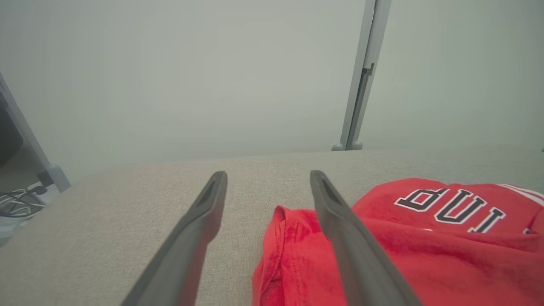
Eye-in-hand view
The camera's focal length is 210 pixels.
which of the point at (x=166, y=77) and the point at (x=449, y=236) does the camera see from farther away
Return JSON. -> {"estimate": "point at (x=166, y=77)"}
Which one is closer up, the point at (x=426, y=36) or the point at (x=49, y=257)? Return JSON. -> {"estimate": "point at (x=49, y=257)"}
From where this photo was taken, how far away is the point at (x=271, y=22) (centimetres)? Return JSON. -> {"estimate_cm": 53.2}
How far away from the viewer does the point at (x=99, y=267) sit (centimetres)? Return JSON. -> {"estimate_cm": 20.9}
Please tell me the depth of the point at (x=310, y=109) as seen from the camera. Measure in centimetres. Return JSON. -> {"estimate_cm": 66.8}
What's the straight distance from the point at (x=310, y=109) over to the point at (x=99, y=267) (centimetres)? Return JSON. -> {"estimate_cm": 61.8}
